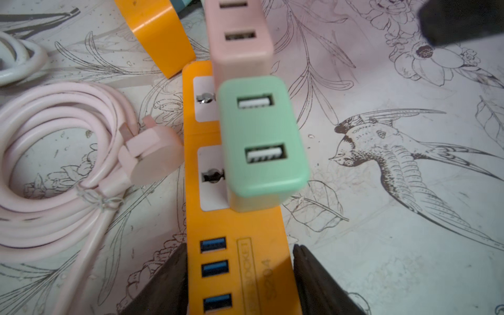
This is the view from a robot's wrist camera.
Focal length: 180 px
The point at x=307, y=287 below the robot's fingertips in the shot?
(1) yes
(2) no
(1)
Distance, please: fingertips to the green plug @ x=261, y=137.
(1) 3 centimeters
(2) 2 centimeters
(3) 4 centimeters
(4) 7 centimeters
(4)
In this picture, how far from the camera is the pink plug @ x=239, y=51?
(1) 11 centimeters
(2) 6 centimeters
(2)
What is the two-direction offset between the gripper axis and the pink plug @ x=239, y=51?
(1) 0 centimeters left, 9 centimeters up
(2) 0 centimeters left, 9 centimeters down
(1)
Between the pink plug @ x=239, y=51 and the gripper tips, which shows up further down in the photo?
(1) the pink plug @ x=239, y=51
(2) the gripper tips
(2)
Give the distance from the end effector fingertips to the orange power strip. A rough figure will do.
3 centimeters
